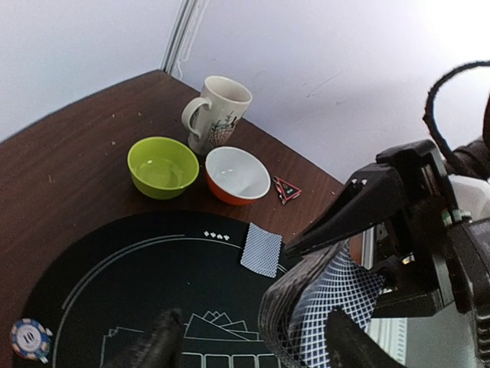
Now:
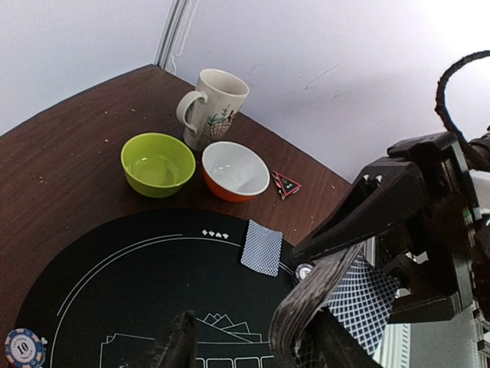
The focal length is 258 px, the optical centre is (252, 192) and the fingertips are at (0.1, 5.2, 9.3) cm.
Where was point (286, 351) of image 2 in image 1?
[274, 334]
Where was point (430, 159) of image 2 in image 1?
[411, 165]
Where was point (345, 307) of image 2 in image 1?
[332, 300]
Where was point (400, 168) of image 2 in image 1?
[382, 172]
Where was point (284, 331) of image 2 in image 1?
[272, 314]
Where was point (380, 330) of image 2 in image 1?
[364, 322]
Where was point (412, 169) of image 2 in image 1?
[392, 173]
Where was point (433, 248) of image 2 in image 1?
[414, 247]
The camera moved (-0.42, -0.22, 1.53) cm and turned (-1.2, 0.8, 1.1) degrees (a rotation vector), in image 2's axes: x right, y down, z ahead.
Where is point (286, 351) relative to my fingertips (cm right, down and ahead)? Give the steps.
Same point in image 1: (274, 334)
Lens distortion: too large to triangulate
Depth by eye ≈ 8.8 cm
Right of the camera ≈ 1.4 cm
Down from the camera ≈ 6.3 cm
From the fingertips = (right, down, depth) − fingertips = (1.4, 6.3, 8.8) − (0.1, 5.2, 9.3) = (1.3, 1.1, -0.5) cm
Between the fingers? yes
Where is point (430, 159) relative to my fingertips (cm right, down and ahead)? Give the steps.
Same point in image 1: (411, 165)
Lens distortion: too large to triangulate
Depth by eye ≈ 10.8 cm
Right of the camera ≈ 9.0 cm
Down from the camera ≈ -1.6 cm
From the fingertips = (right, down, depth) − fingertips = (9.0, -1.6, 10.8) − (0.1, 5.2, 9.3) = (8.9, -6.8, 1.5) cm
Between the fingers? no
